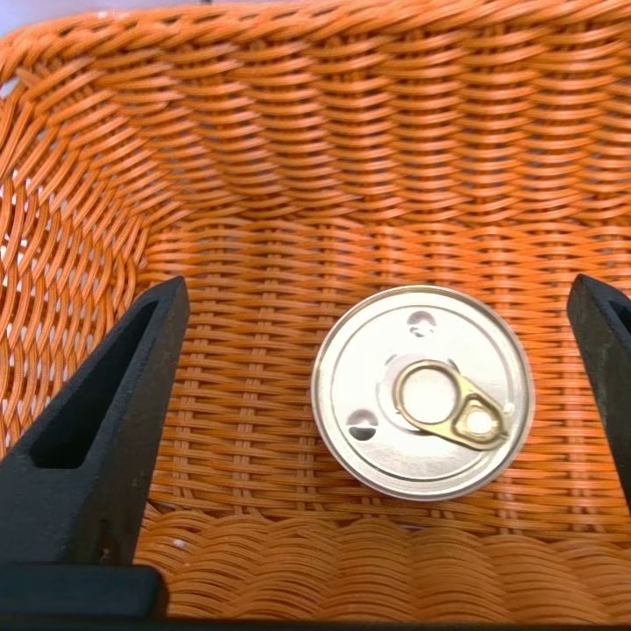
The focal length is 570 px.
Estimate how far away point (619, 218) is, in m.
0.244
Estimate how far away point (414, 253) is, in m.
0.249
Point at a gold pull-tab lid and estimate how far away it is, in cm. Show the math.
Pixel: (472, 426)
Opposite edges: (402, 370), (495, 448)
Size in pixels = √((495 - 402)² + (448 - 370)²) = 121 px
Physical size ≈ 3.8 cm
Depth = focal length · physical size / size in pixels = 570 · 3.8 / 121 = 17.9 cm
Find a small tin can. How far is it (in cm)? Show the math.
Pixel: (421, 382)
Opposite edges: (387, 290), (456, 496)
Size in pixels = √((456 - 387)² + (496 - 290)²) = 217 px
Physical size ≈ 7.1 cm
Depth = focal length · physical size / size in pixels = 570 · 7.1 / 217 = 18.6 cm
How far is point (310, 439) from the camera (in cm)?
22.5
